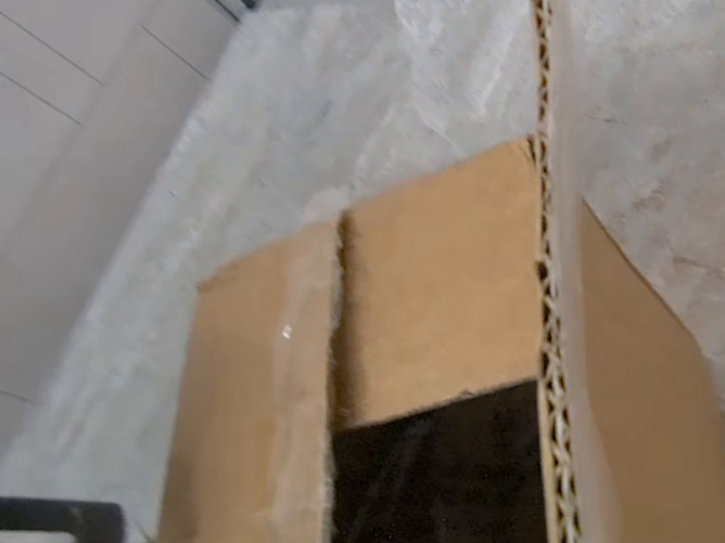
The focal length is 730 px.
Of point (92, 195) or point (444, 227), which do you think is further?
point (92, 195)

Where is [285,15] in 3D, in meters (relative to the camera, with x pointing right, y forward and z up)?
(-0.055, 0.672, 0.200)

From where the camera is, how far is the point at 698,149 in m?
0.336

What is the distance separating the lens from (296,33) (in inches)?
25.49

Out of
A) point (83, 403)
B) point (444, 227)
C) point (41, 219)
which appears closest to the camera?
point (444, 227)

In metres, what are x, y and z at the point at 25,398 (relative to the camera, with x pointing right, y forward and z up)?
(-0.266, 0.720, -0.102)

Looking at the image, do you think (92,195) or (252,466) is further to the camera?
(92,195)

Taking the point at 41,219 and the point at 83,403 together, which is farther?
the point at 41,219

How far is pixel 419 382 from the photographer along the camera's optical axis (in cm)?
19.0

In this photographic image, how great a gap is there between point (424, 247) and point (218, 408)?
0.073 metres

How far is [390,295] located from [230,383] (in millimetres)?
53

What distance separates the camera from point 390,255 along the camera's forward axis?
21.4cm

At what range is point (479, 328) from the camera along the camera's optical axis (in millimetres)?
186

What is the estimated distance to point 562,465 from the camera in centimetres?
9.1

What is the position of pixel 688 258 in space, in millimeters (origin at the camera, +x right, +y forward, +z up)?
(150, 314, 5)

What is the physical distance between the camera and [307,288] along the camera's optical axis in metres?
0.221

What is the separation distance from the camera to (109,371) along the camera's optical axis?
598mm

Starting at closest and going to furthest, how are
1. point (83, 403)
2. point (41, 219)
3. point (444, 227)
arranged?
1. point (444, 227)
2. point (83, 403)
3. point (41, 219)

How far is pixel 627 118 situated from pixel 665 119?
0.023 metres

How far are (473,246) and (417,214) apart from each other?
0.023 metres

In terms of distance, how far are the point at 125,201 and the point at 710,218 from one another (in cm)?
56.3

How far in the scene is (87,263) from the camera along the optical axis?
73.7cm

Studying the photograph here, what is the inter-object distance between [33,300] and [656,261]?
21.85 inches
